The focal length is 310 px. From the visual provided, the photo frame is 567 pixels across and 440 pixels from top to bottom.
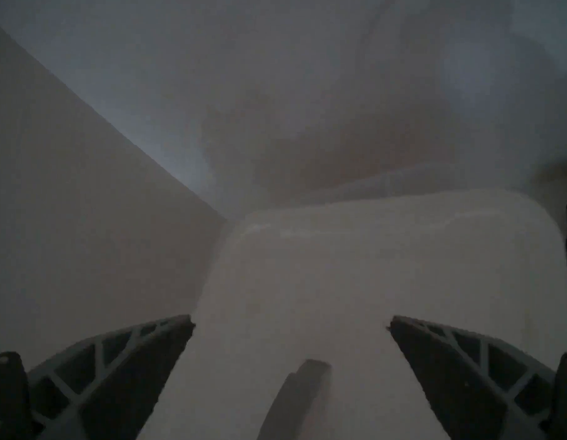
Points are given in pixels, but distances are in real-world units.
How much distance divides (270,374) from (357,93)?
326 mm

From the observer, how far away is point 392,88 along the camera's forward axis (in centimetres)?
35.3

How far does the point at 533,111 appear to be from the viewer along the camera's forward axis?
326mm

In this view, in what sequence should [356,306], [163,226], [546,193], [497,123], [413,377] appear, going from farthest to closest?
1. [163,226]
2. [546,193]
3. [497,123]
4. [356,306]
5. [413,377]

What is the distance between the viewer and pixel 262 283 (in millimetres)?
275

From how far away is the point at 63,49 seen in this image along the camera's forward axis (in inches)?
14.54

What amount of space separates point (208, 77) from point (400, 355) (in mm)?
379

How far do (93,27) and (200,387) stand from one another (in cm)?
42.9

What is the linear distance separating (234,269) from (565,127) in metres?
0.45

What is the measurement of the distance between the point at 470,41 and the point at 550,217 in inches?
8.67

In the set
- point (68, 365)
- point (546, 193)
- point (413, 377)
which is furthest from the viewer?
point (546, 193)

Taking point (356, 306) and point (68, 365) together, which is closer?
point (68, 365)

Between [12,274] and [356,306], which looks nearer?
[356,306]

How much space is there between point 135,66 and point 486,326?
0.47 meters

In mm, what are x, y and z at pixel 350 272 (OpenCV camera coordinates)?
(52, 40, 231)

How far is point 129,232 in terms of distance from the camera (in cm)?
47.5

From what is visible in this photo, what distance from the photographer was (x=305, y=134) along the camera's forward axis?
17.23 inches

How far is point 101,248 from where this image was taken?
433 millimetres

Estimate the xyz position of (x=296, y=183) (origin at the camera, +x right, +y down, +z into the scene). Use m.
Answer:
(0.022, -0.065, 0.528)

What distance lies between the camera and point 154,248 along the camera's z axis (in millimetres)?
506

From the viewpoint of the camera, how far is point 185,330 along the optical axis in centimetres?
10.2

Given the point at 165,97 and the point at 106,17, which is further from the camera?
the point at 165,97

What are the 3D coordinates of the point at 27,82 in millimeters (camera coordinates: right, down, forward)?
(-360, -195, 371)
